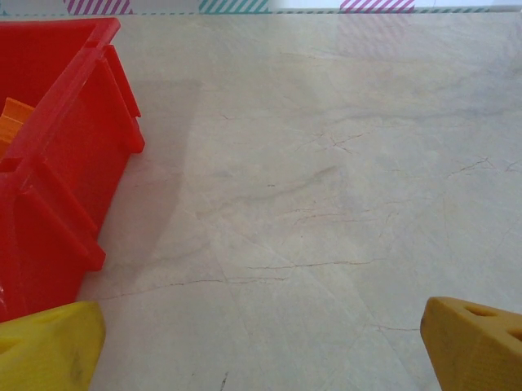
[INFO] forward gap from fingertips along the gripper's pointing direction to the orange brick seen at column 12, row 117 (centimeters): 11.5
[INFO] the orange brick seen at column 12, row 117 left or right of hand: left
